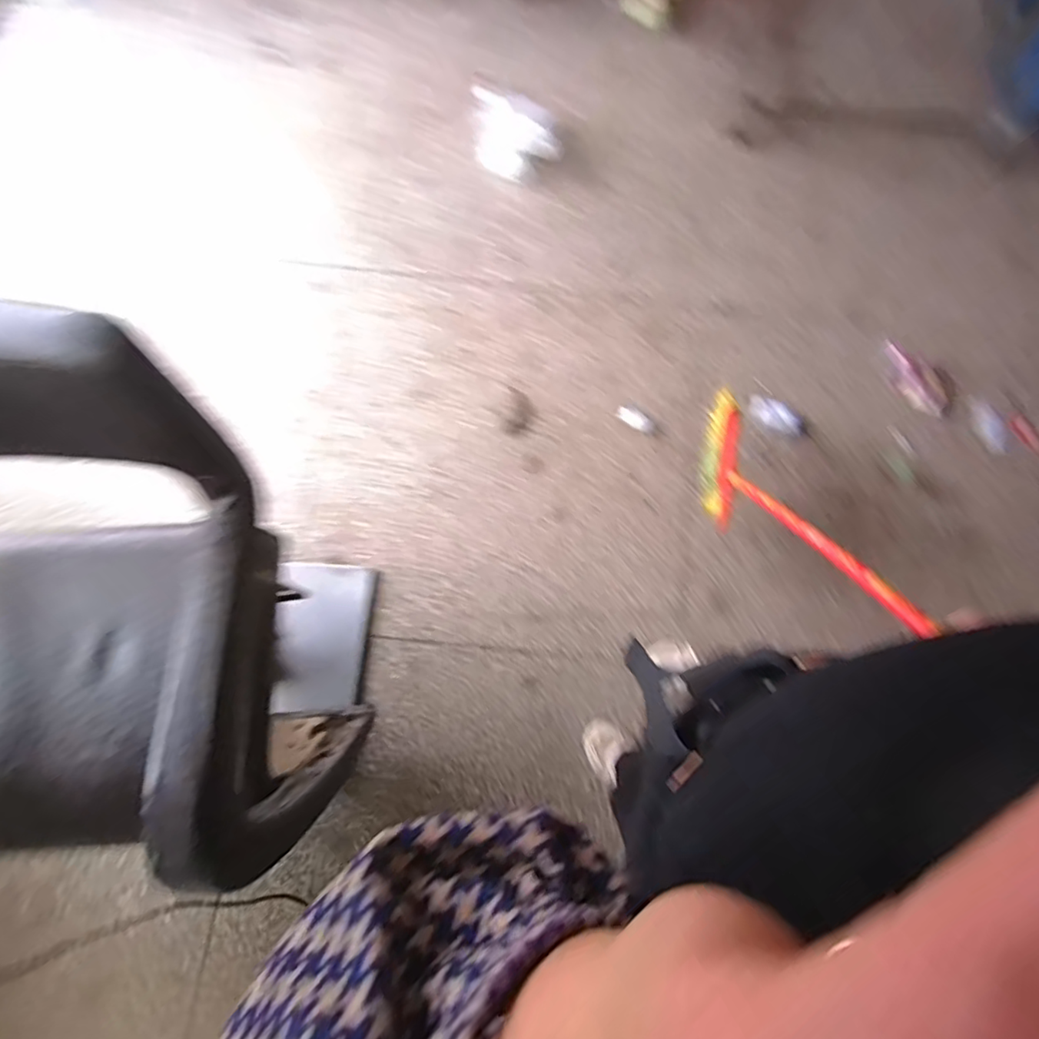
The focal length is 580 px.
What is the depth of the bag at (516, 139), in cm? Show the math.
Edges: (516, 94), (516, 182)
Physical span ≈ 24.5 cm
Apparent span = 182 − 94 = 88 px
Depth = focal length × physical span ÷ apparent span = 580 × 24.5 ÷ 88 = 161.5 cm
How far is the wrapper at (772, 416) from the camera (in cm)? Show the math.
Edges: (747, 405), (806, 427)
Physical span ≈ 15.8 cm
Apparent span = √((806 − 747)² + (427 − 405)²) = 63 px
Depth = focal length × physical span ÷ apparent span = 580 × 15.8 ÷ 63 = 145.5 cm
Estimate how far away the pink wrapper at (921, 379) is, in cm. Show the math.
Edges: (883, 342), (945, 413)
Physical span ≈ 24.1 cm
Apparent span = √((945 − 883)² + (413 − 342)²) = 94 px
Depth = focal length × physical span ÷ apparent span = 580 × 24.1 ÷ 94 = 148.7 cm
